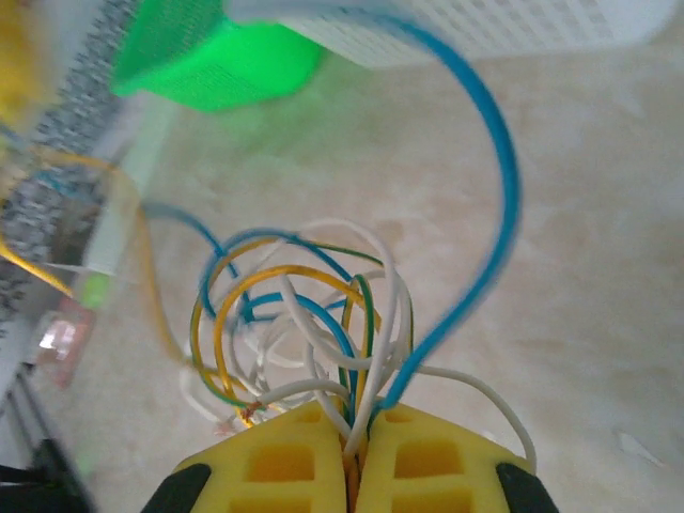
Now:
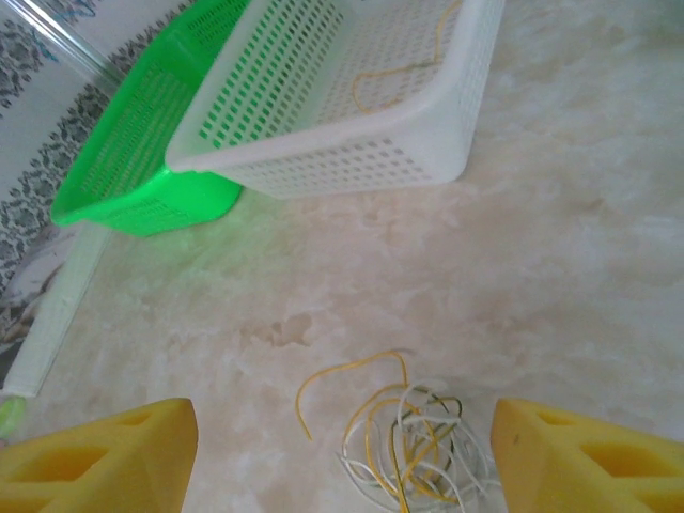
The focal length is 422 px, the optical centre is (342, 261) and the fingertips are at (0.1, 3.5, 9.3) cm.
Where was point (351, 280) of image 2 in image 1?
[461, 183]
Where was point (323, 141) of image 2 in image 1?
out of view
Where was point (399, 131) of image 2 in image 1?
out of view
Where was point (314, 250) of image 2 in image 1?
[413, 139]
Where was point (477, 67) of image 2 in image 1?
out of view
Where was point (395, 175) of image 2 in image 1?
[552, 29]
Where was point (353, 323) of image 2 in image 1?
[461, 241]
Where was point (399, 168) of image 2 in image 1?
[561, 17]
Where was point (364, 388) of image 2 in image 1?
[472, 329]
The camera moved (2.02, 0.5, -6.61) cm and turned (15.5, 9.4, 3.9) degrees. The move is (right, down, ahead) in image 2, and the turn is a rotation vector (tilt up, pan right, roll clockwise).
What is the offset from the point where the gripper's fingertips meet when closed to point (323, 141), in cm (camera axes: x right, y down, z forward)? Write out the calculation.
Match in image 1: out of view, so can't triangulate
Estimated depth ≈ 23.8 cm
Right of the camera = (x - centre x) × depth / focal length = (323 - 342) × 23.8 / 422 = -1.1 cm
Down from the camera = (y - centre y) × depth / focal length = (141 - 261) × 23.8 / 422 = -6.8 cm
Offset = (right, down, depth) - fingertips = (-1.1, -6.8, 23.8) - (0.1, 3.5, 9.3) = (-1.2, -10.3, 14.5) cm
Between the fingers? no
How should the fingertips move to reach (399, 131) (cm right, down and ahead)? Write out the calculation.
Match in image 1: out of view, so can't triangulate
Estimated depth ≈ 23.3 cm
Right of the camera = (x - centre x) × depth / focal length = (399 - 342) × 23.3 / 422 = 3.1 cm
Down from the camera = (y - centre y) × depth / focal length = (131 - 261) × 23.3 / 422 = -7.2 cm
Offset = (right, down, depth) - fingertips = (3.1, -7.2, 23.3) - (0.1, 3.5, 9.3) = (3.0, -10.7, 14.0) cm
Between the fingers? no
